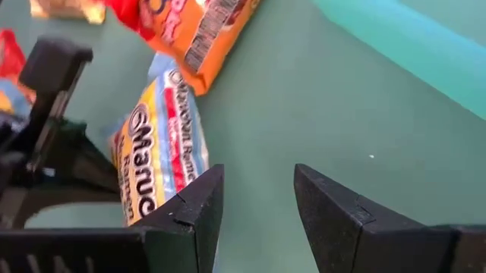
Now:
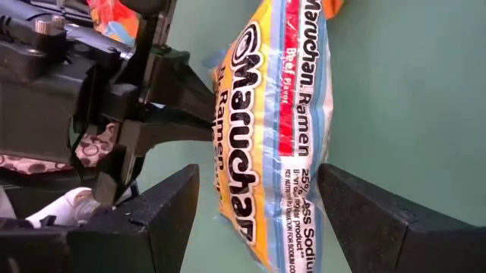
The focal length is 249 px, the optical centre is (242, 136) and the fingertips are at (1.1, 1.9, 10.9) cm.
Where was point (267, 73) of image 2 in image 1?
[158, 137]
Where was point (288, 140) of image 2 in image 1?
[181, 180]
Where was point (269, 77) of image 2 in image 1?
[160, 139]
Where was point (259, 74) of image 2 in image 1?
[152, 138]
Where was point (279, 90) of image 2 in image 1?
[169, 147]
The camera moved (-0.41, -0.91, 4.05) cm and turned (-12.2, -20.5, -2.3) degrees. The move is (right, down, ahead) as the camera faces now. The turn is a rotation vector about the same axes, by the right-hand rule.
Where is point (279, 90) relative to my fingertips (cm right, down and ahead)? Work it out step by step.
In image 1: (169, 147)
Lens distortion: small
Corrected for the turn = (169, 147) rotated by (12.2, 20.5, 2.3) degrees = (261, 93)
Shift in x = 261 − 279 = -18 px
Pixels from centre = 261 − 242 = 19 px
Depth = (focal length × move right − pixels from centre × move ahead) / shift = (249 × (-0.41) − 19 × 4.05) / (-18) = (-102.09 − 76.95) / (-18) = -179.04 / (-18) = 9.9 cm
Right of the camera = (x − centre x) × depth / focal length = (279 − 242) × 9.9 / 249 = 1.5 cm
Down from the camera = (y − centre y) × depth / focal length = (90 − 136) × 9.9 / 249 = -1.8 cm
Offset = (right, down, depth) − fingertips = (1.5, -1.8, 9.9) − (1.1, 1.9, 10.9) = (0.4, -3.7, -1.0) cm
Would the fingertips close on that exact spot? no
